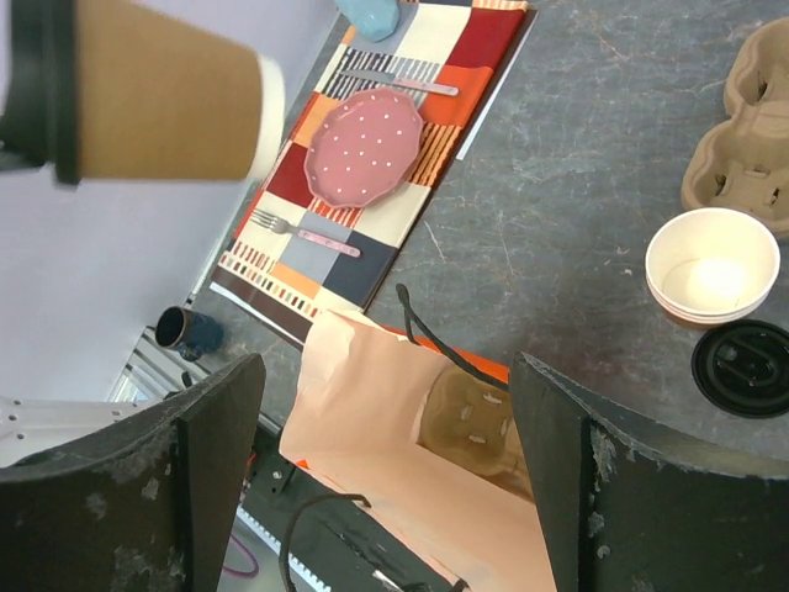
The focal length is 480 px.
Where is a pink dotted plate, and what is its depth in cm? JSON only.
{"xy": [363, 153], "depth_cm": 71.1}
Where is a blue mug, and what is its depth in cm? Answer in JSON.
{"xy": [192, 333], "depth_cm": 69.6}
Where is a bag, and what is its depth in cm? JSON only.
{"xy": [401, 426], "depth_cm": 47.6}
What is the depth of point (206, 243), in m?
0.88
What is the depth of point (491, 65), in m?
0.65
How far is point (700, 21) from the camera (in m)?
0.55
